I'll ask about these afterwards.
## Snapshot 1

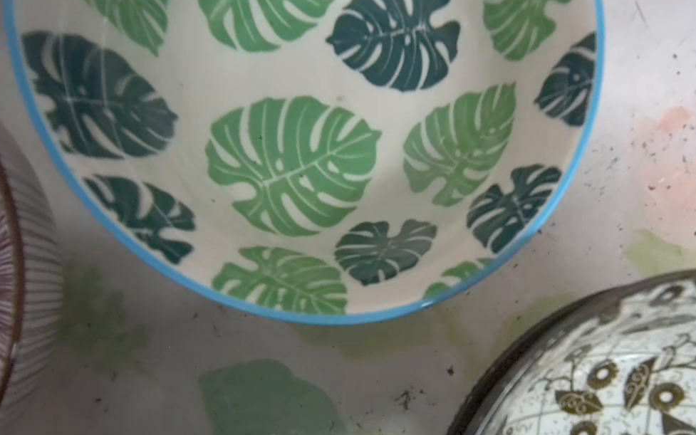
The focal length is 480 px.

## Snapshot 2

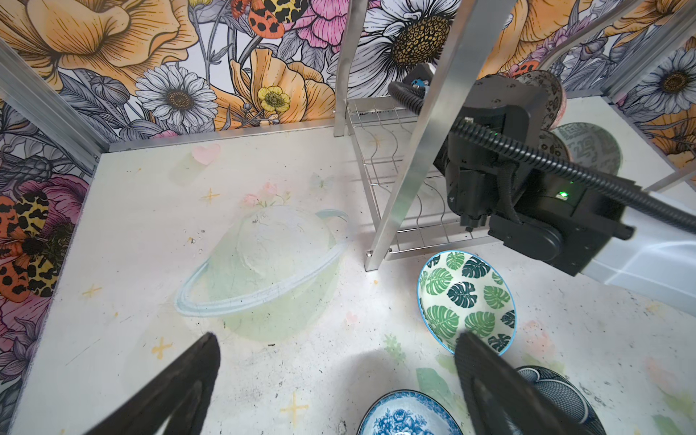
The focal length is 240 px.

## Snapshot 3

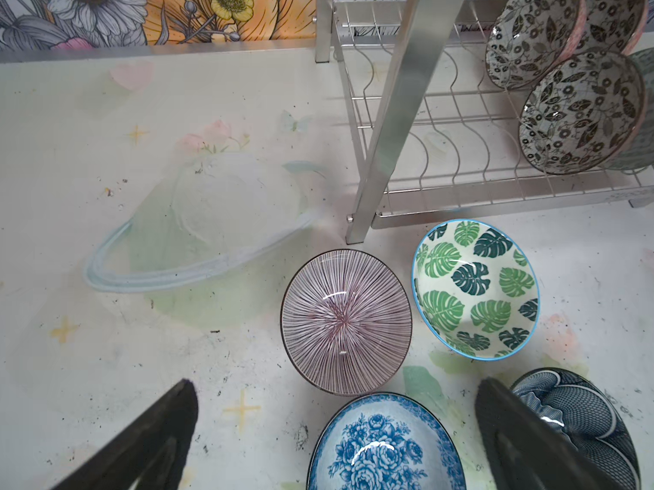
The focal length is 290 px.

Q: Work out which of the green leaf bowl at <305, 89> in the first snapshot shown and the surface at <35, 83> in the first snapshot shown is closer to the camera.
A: the surface at <35, 83> in the first snapshot shown
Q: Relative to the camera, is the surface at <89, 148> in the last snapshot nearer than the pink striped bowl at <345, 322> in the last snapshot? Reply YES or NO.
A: NO
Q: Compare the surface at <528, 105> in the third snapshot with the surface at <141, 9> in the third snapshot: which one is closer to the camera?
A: the surface at <528, 105> in the third snapshot
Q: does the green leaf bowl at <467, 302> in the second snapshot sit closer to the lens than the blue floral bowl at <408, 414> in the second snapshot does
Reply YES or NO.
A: NO
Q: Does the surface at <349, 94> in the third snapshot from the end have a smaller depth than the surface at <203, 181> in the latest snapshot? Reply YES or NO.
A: YES
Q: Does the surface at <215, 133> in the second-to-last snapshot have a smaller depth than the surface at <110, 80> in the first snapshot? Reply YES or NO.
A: NO
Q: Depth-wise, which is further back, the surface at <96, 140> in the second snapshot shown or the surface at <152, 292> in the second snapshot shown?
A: the surface at <96, 140> in the second snapshot shown
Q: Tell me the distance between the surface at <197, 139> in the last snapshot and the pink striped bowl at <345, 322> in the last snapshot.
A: 0.277 m
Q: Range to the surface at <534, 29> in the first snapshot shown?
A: 0.122 m
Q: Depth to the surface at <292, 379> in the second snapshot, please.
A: 0.306 m
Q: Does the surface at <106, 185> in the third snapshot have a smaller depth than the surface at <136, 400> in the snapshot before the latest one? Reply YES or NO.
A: NO
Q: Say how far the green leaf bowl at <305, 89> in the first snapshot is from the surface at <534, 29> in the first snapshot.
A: 0.068 m
